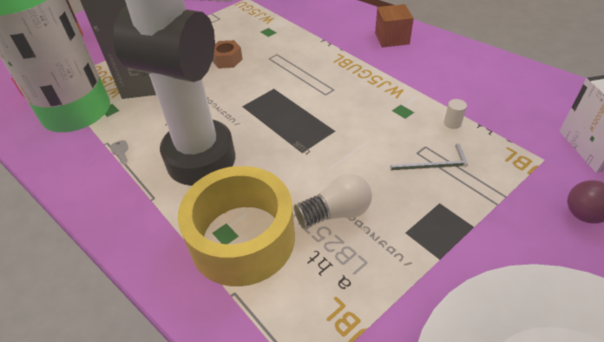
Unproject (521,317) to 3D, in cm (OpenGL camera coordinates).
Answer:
(17.4, -11.6, -36.1)

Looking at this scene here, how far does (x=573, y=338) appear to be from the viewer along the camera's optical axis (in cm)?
35.1

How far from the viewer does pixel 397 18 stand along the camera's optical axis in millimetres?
614

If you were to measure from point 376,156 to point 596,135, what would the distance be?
21.8 centimetres

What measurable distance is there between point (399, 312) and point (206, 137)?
24.6 centimetres

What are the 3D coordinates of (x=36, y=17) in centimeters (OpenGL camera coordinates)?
(-26.9, 15.5, -44.7)

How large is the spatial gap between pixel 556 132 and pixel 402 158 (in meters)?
0.18

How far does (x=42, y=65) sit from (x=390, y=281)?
42.3cm

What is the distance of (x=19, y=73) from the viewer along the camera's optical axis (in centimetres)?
48.2

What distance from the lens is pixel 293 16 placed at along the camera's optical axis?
712 millimetres

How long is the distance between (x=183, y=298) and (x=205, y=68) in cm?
20.4

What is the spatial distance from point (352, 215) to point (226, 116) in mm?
222

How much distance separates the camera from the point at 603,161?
0.46 metres

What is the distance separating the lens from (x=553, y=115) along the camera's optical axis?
0.53 metres

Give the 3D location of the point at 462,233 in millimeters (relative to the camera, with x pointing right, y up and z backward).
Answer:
(149, -59, -423)

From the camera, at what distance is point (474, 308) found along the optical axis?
1.188 feet

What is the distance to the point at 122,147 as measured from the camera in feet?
1.70

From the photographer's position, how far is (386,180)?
471mm
